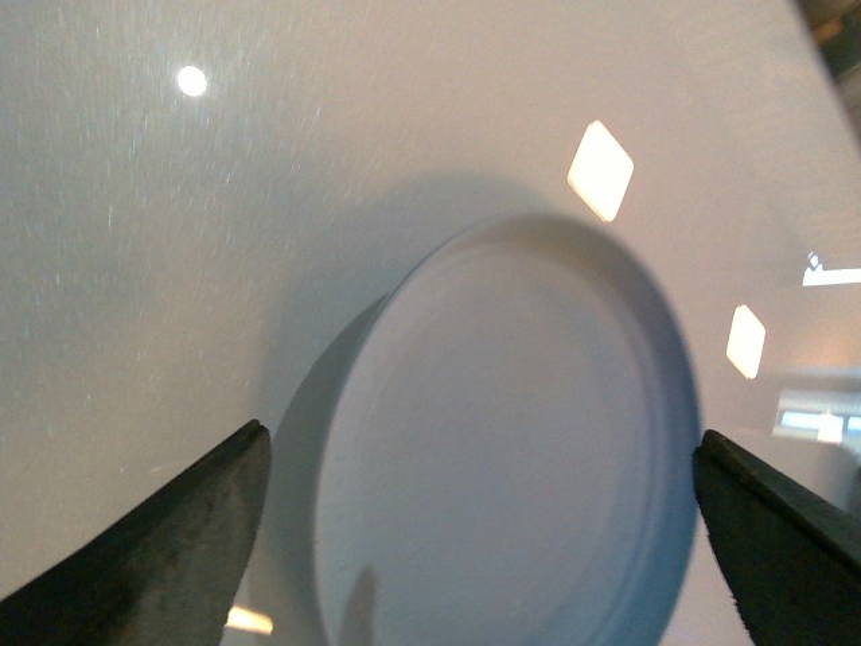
Q: need to line up on the plate at pixel 506,444, how much each way
[cm] Format: JSON Use signs: + is right and down.
A: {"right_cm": 2.1, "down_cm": 7.3}
Q: Would the plate at pixel 506,444 remain out ahead of the end effector after it moves 10 cm forward? Format: JSON
A: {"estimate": false}
